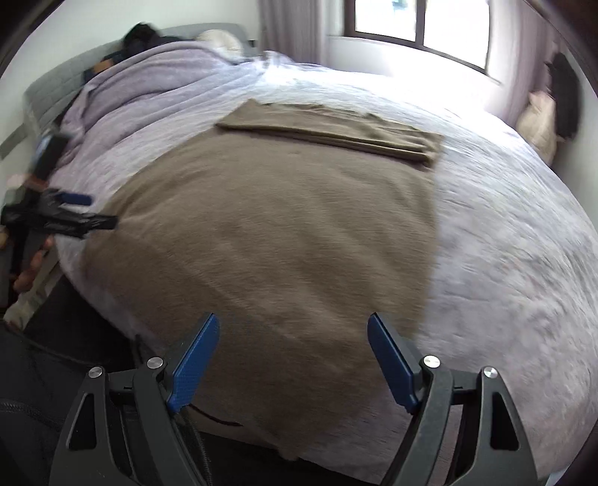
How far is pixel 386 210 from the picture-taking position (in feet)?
0.65

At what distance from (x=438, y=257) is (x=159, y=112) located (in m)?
0.82

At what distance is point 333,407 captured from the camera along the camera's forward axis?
4.60 inches

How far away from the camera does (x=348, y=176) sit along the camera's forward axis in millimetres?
239

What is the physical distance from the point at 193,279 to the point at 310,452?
15.4 centimetres

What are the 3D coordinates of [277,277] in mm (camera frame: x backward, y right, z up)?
(-163, -10, -16)

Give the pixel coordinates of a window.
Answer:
(422, 26)

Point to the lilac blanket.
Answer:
[504,232]

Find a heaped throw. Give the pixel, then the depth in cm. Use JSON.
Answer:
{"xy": [157, 86], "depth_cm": 58.3}

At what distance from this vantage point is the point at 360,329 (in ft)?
0.44

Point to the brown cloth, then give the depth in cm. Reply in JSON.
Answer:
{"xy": [283, 232], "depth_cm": 18.6}

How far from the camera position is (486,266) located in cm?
15.2

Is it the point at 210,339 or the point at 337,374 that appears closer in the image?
the point at 210,339

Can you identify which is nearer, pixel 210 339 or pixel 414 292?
pixel 210 339

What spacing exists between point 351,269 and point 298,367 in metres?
0.08

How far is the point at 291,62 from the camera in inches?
47.49

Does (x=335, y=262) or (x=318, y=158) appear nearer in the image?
(x=335, y=262)

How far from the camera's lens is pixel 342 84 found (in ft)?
2.52

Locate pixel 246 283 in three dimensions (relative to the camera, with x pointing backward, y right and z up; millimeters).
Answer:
(-162, -32, -20)

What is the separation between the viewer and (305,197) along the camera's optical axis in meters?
0.21

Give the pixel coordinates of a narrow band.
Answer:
(329, 129)

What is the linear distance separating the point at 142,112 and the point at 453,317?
2.888ft
